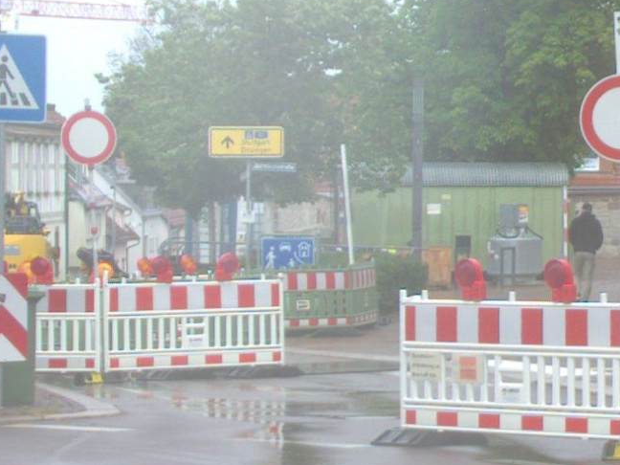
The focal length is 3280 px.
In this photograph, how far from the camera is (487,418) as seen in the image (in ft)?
75.7

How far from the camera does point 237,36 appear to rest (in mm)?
62140

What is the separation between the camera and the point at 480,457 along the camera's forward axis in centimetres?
2247

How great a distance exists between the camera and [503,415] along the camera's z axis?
901 inches

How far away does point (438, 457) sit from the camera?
891 inches
